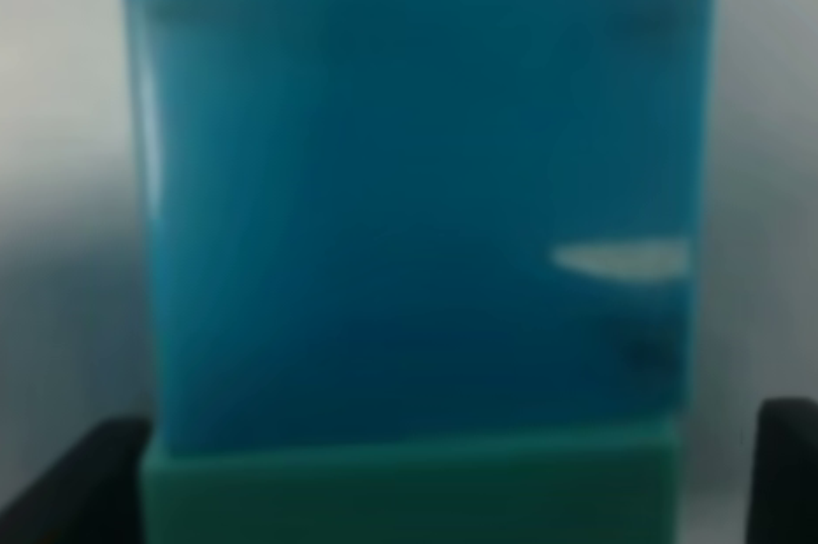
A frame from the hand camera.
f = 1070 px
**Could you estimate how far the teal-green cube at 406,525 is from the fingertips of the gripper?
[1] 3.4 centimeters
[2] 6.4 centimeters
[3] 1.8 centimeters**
[1]

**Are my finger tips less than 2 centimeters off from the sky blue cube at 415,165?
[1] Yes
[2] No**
[2]

